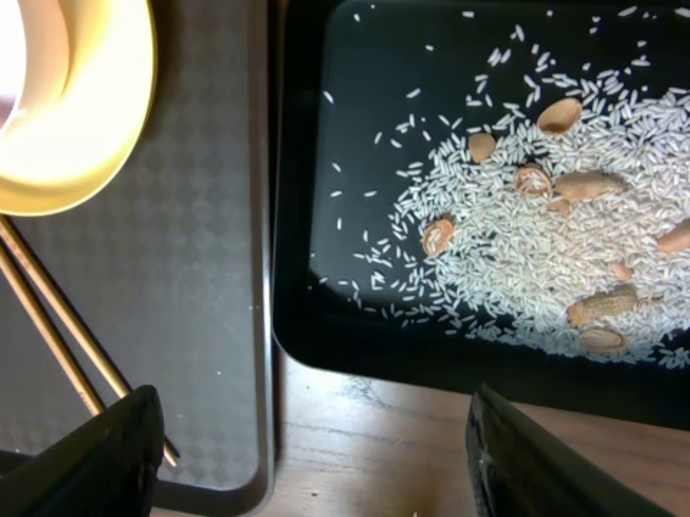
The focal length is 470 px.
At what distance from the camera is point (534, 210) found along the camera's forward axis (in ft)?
0.769

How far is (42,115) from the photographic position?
0.237 meters

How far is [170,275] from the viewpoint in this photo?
0.277 m

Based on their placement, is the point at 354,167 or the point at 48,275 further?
the point at 48,275

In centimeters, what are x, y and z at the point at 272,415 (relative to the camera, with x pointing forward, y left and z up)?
(28.9, 4.6, -9.9)

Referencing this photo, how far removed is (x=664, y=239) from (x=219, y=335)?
24.3cm

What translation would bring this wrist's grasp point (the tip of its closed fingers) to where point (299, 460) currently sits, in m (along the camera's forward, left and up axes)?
(0.221, 0.023, -0.103)

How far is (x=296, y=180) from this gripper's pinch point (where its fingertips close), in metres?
0.160

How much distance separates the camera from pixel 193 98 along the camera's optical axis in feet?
0.784

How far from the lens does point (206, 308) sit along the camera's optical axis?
0.922ft

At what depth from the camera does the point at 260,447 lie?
309 mm

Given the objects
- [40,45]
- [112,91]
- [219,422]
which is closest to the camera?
[40,45]

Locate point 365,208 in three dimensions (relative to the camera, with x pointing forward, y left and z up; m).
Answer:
(0.247, -0.011, 0.026)

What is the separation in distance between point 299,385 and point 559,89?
21.6 cm

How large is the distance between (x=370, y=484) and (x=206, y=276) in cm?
17.8

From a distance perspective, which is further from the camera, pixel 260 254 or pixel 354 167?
pixel 260 254

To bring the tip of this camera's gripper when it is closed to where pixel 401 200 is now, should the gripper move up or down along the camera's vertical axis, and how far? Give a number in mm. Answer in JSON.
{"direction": "up", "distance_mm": 64}

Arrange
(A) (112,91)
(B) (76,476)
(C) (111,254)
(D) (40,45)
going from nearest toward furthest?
1. (B) (76,476)
2. (D) (40,45)
3. (A) (112,91)
4. (C) (111,254)

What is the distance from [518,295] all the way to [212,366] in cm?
18.8

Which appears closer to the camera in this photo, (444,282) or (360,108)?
(360,108)

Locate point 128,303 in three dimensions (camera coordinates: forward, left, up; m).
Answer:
(0.287, 0.138, -0.029)

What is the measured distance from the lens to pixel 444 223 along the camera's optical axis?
0.798 ft

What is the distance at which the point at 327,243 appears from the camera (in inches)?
10.08

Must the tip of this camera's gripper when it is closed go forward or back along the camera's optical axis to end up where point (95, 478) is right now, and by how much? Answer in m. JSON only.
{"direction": "back", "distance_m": 0.024}

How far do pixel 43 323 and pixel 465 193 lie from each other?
27.9 cm

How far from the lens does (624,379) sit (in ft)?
0.828

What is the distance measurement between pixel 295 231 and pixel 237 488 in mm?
205
